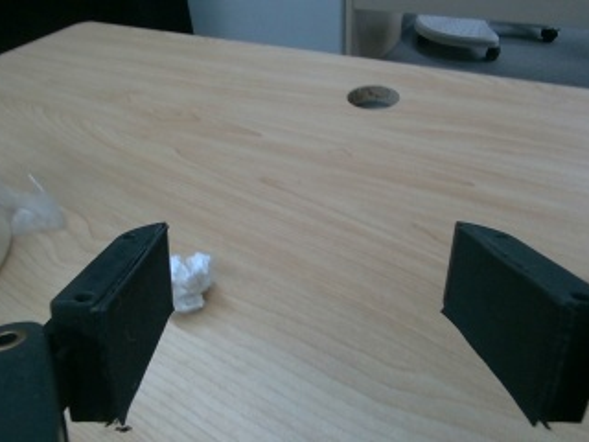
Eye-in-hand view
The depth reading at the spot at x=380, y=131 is 34.6 centimeters.
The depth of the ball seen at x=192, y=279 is 21.9 centimeters.
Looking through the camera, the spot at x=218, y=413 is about 18.3 centimeters away.
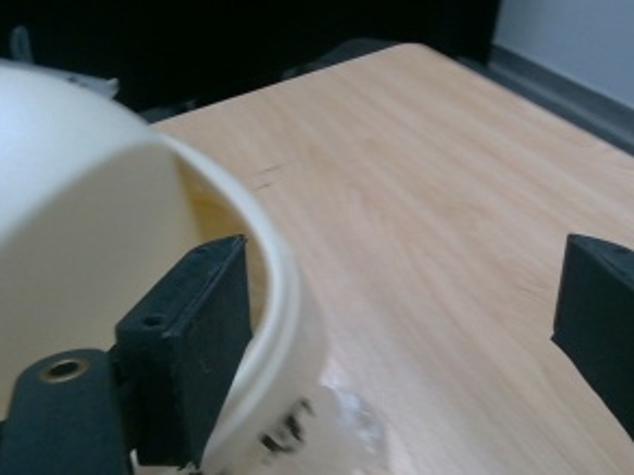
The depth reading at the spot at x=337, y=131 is 48.5 centimeters.
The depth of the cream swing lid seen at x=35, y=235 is 12.4 centimeters.
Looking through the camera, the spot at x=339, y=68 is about 58.4 centimeters away.
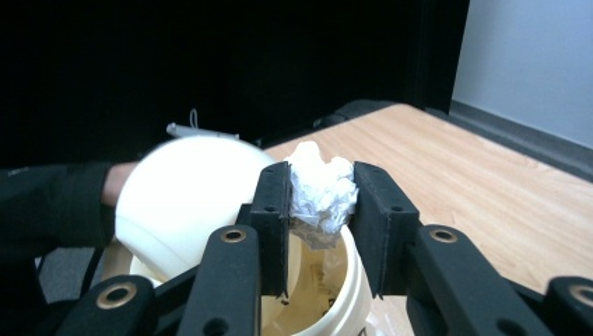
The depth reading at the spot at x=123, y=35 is 94.1 centimeters.
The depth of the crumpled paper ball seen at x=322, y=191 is 9.2 centimeters.
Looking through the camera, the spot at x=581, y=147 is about 127.4 centimeters away.
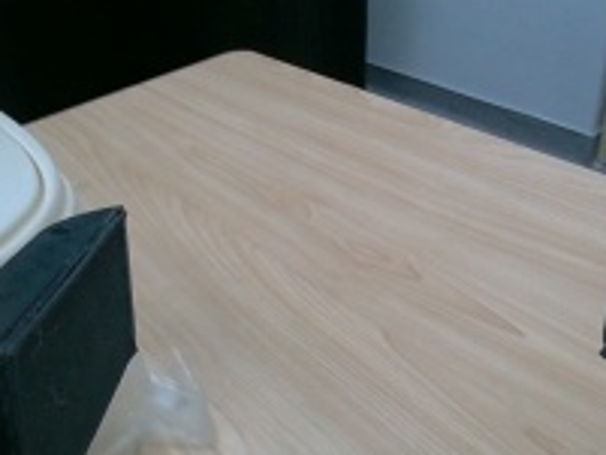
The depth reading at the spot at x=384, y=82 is 199.5 centimeters.
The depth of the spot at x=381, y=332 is 36.8 centimeters.
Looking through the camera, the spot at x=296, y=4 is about 164.7 centimeters away.
